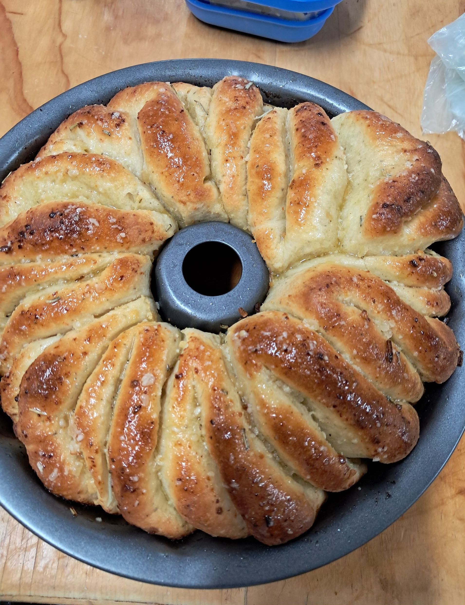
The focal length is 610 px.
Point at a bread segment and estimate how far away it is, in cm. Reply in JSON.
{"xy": [144, 434], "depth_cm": 27.5}
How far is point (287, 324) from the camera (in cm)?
28.3
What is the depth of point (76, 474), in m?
0.291
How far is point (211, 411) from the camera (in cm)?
27.5
